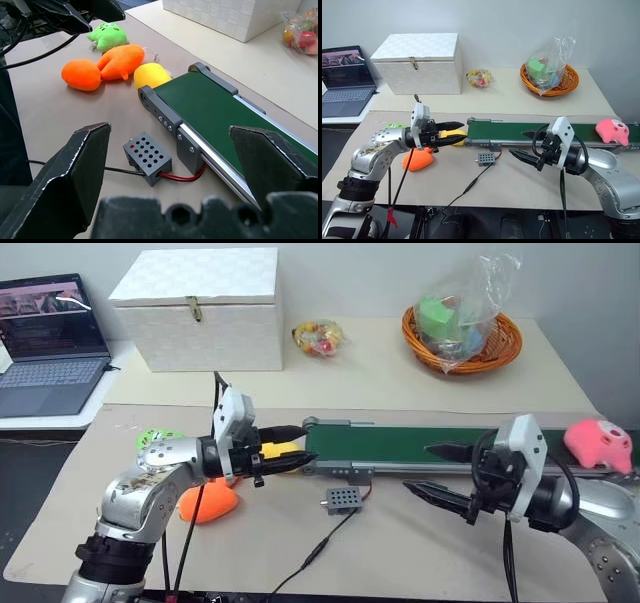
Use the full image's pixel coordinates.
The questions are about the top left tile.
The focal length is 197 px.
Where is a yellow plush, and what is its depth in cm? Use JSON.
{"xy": [151, 74], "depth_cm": 35.5}
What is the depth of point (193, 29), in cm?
56.5
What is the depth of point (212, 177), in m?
0.258
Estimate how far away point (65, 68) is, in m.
0.389
